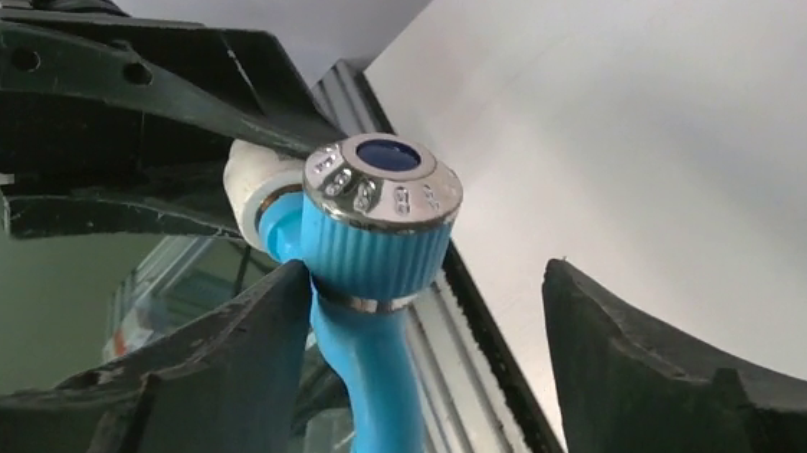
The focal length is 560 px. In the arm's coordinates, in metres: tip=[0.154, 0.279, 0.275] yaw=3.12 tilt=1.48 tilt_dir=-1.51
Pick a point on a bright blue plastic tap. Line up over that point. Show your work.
Bright blue plastic tap: at (368, 222)
Where the gripper would land: (426, 270)
Gap right in the image ~ 0.006 m (measured parallel to the ground, though from here the point appears left of the landing spot)
Gap up in the image ~ 0.000 m
Image right, in the arm's axes = (cos(yaw), sin(yaw)) = (cos(3.12), sin(3.12)) = (-1.000, 0.022)
Image up, in the arm's axes = (-sin(yaw), cos(yaw)) = (-0.022, -1.000)
Move = gap right * image right + gap up * image up = 0.006 * (-1.000, 0.022) + 0.000 * (-0.022, -1.000) = (-0.006, 0.000) m
New position = tip + move = (0.154, 0.279) + (-0.006, 0.000) = (0.148, 0.279) m
Distance to move = sqrt((-0.006)**2 + 0.000**2) = 0.006 m
Lined up before moving (within 0.02 m)? 0.006 < 0.02, so yes
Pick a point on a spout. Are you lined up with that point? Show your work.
Spout: at (366, 351)
Where the gripper would land: (426, 270)
Gap right in the image ~ -0.018 m
Gap up in the image ~ -0.019 m
Image right, in the arm's axes = (cos(yaw), sin(yaw)) = (cos(3.12), sin(3.12)) = (-1.000, 0.022)
Image up, in the arm's axes = (-sin(yaw), cos(yaw)) = (-0.022, -1.000)
Move = gap right * image right + gap up * image up = -0.018 * (-1.000, 0.022) + (-0.019) * (-0.022, -1.000) = (0.018, 0.019) m
New position = tip + move = (0.154, 0.279) + (0.018, 0.019) = (0.172, 0.298) m
Distance to move = sqrt(0.018**2 + 0.019**2) = 0.026 m
Lined up (within 0.02 m)? 0.026 >= 0.02, so no
